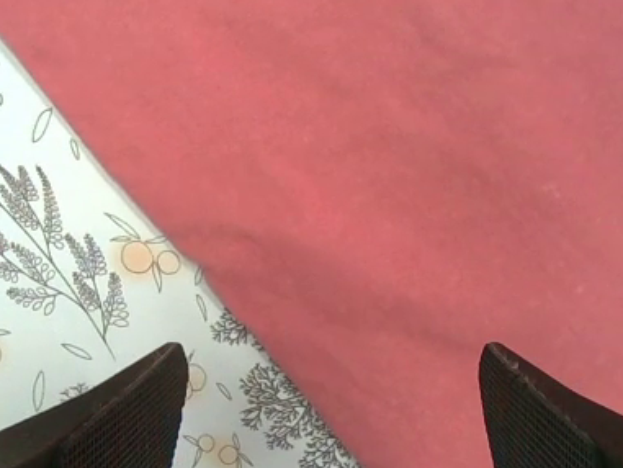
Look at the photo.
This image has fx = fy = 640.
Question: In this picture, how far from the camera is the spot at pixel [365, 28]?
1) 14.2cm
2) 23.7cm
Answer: 2) 23.7cm

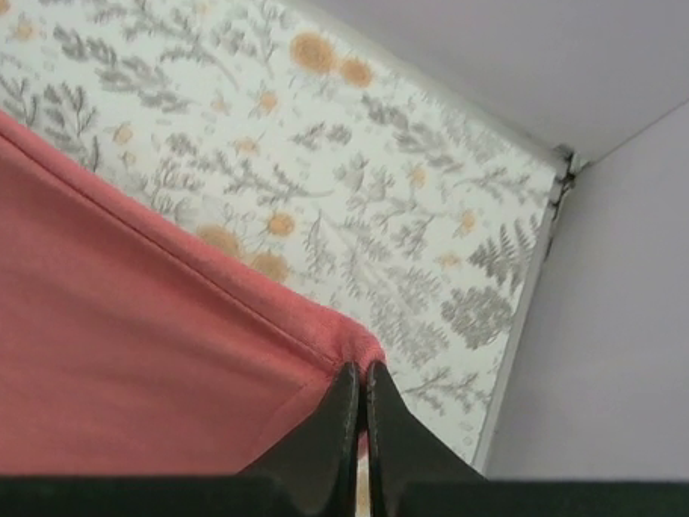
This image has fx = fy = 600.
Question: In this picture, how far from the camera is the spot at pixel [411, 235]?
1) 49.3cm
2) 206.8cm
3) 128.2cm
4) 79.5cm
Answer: 1) 49.3cm

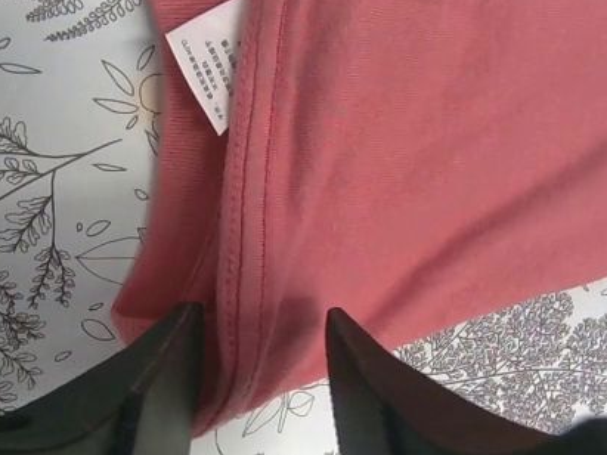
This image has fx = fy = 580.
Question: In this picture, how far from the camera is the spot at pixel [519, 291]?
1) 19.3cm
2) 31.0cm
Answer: 1) 19.3cm

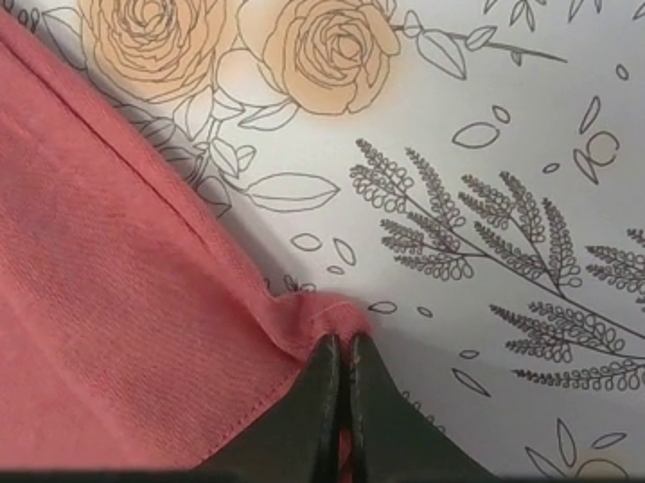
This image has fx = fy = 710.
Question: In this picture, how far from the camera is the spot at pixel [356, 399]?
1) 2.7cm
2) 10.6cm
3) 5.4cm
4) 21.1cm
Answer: 2) 10.6cm

